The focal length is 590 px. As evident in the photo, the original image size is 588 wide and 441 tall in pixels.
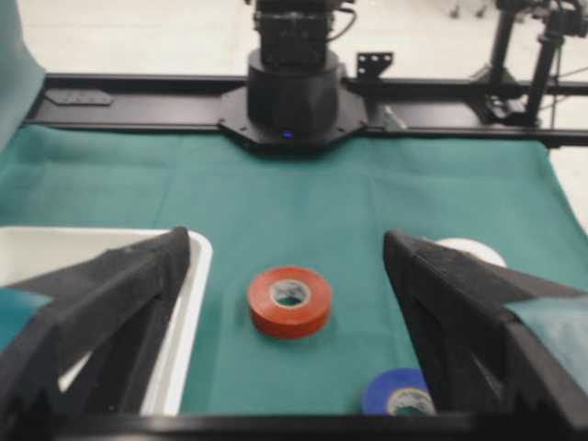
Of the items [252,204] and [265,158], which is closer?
[252,204]

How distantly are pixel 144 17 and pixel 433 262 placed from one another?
11.387 feet

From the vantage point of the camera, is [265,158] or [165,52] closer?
[265,158]

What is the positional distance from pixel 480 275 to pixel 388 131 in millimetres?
708

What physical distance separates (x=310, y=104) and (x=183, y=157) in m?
0.180

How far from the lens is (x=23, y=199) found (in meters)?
0.673

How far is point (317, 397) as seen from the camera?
1.504ft

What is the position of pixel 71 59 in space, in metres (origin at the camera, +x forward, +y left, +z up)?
(2.791, 1.030, 0.752)

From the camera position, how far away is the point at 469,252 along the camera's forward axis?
1.894ft

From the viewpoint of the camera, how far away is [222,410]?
0.447 meters

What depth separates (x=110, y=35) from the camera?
10.079 ft

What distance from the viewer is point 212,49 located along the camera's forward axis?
292.2 centimetres

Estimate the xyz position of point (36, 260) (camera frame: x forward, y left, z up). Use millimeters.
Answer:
(561, 241, -43)

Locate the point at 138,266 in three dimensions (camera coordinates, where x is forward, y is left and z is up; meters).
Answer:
(0.122, 0.031, -0.011)

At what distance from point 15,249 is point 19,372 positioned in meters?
0.513

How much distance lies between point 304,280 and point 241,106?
14.64 inches

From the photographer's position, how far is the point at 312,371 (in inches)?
18.87

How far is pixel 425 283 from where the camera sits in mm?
137

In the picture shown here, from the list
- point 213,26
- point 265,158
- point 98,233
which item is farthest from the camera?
point 213,26

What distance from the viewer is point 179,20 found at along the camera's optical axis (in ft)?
10.718

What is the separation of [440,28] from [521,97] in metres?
2.471

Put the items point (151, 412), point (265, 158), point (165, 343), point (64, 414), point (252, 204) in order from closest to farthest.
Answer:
point (64, 414)
point (151, 412)
point (165, 343)
point (252, 204)
point (265, 158)

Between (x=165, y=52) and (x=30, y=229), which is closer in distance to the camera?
(x=30, y=229)
